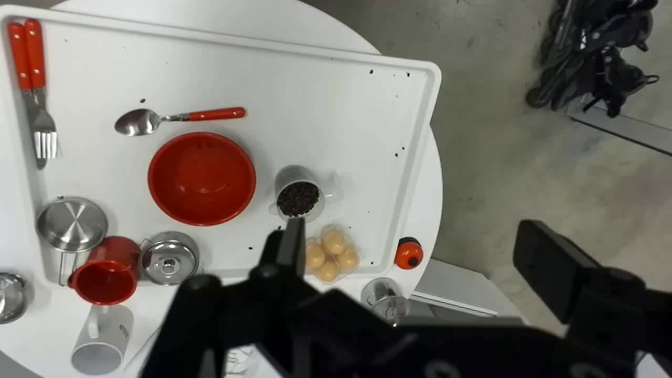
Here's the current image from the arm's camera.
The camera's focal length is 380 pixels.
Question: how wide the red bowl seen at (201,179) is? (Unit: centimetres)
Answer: 16.5 cm or so.

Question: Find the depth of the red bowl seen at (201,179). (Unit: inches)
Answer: 25.5 in, roughly.

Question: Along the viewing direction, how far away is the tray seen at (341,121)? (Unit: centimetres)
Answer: About 67.8 cm.

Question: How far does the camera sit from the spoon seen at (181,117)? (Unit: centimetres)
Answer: It's 60.5 cm away.

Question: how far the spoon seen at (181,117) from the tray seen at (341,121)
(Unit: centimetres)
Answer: Around 26.3 cm, point to point.

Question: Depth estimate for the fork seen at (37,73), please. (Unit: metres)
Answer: Approximately 0.531 m.

